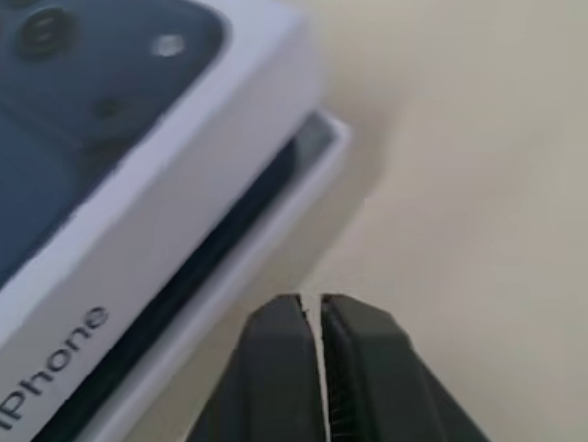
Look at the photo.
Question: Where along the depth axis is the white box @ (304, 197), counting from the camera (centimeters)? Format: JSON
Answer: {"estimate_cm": 15.1}

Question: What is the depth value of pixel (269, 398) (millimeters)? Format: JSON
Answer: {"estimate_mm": 67}

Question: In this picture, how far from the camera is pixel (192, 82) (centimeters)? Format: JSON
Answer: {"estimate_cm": 11.9}

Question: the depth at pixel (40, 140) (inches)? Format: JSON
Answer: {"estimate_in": 4.6}

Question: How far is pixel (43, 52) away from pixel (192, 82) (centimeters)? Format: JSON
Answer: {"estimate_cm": 3.9}

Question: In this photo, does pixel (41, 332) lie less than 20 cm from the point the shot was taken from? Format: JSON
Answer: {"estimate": true}

